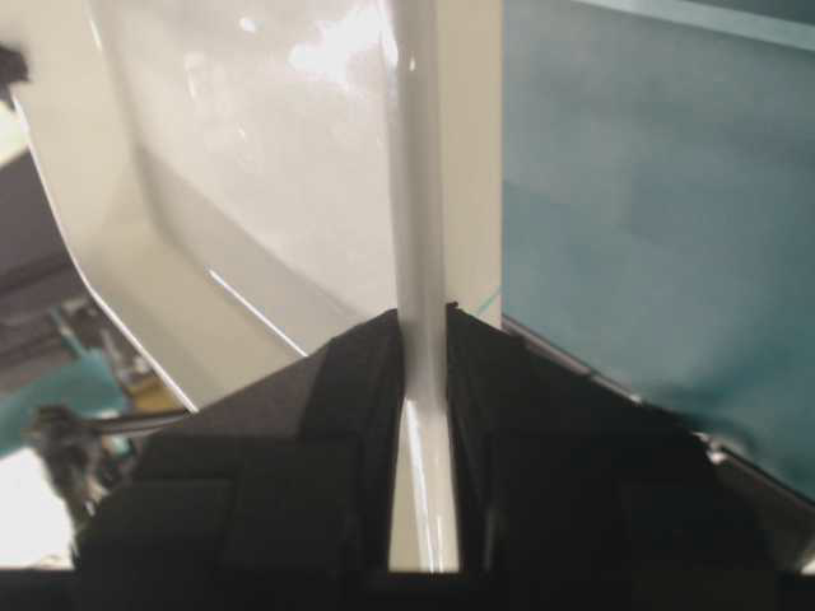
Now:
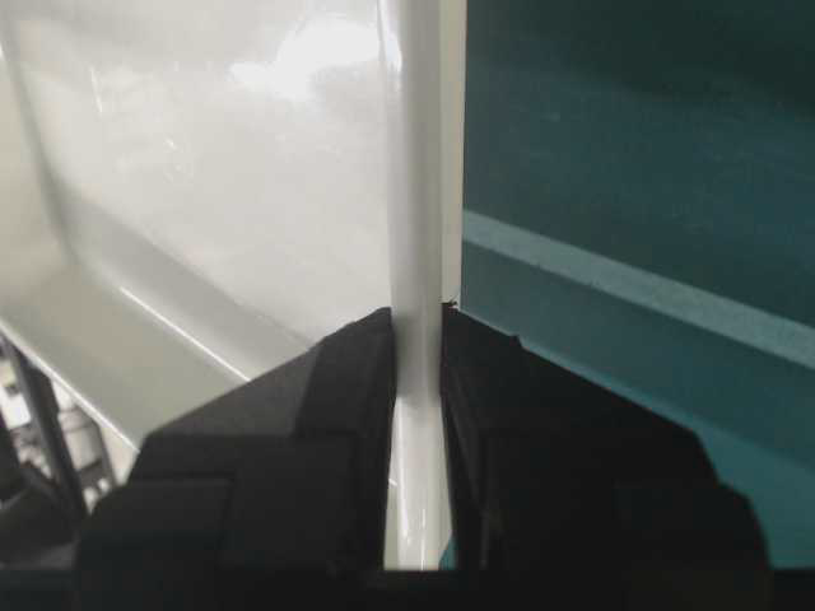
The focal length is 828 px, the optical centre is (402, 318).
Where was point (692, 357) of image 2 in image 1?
out of view
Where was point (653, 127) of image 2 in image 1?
out of view
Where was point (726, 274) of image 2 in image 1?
out of view
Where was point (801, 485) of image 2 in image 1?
out of view
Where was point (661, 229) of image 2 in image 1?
out of view
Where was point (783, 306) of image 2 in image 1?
out of view
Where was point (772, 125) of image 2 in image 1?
out of view
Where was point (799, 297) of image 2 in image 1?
out of view
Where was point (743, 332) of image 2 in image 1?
out of view
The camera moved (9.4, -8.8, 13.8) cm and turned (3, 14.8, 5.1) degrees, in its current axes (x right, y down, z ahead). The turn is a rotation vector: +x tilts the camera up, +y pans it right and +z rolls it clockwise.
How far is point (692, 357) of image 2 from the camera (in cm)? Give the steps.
Same point in image 1: out of view, so can't triangulate
Depth ~ 24.0 cm
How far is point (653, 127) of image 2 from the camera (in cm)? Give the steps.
Same point in image 1: out of view, so can't triangulate
Depth ~ 21.6 cm
